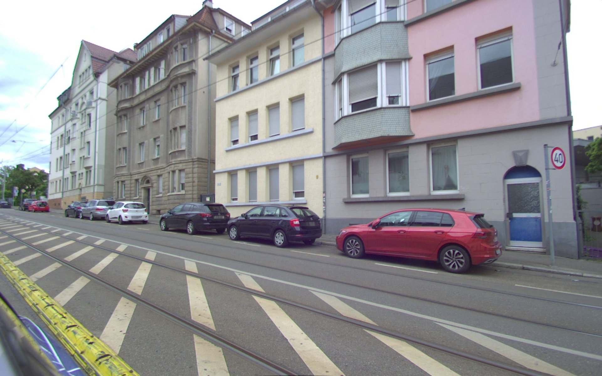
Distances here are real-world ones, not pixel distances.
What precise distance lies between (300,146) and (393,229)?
8.16m

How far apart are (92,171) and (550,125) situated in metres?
40.9

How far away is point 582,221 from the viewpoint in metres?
8.58

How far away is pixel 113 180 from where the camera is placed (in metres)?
36.5

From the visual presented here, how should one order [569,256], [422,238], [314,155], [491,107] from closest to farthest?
[422,238]
[569,256]
[491,107]
[314,155]

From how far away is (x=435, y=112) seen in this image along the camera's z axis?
11215mm

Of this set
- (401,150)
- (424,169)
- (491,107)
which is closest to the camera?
(491,107)

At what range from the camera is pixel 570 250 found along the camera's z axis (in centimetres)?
860

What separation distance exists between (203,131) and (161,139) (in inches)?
217

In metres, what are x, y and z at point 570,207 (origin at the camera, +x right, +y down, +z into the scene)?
(7.62, 0.57, 8.68)

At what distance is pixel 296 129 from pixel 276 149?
1.45m

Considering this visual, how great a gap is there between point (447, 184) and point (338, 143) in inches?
178

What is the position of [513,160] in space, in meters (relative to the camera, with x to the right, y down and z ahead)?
(6.68, -0.79, 9.60)

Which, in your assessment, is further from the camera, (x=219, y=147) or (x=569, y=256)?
(x=219, y=147)

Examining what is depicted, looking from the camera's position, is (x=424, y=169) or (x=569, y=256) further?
(x=424, y=169)

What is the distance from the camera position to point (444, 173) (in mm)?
11496

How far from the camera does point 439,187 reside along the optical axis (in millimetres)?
11498

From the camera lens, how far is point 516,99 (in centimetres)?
967

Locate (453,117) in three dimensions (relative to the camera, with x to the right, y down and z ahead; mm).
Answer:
(5437, -2341, 10821)

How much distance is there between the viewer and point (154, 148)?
27338 millimetres

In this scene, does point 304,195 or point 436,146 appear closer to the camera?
point 436,146

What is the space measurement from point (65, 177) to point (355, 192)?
151 ft

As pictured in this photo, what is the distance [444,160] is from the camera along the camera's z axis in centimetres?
1150
